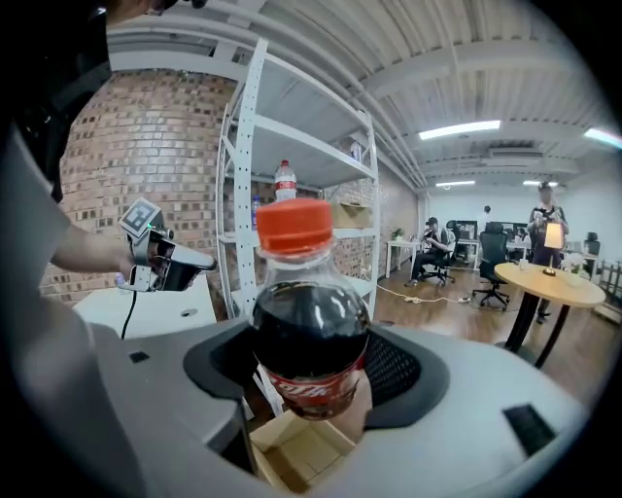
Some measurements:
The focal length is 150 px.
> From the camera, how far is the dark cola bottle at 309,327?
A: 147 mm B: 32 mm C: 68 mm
C
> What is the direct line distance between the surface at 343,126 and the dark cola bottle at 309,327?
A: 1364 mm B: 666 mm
A
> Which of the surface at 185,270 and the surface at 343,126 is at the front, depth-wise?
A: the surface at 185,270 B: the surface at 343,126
A
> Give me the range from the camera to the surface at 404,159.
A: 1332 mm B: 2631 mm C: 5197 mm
B
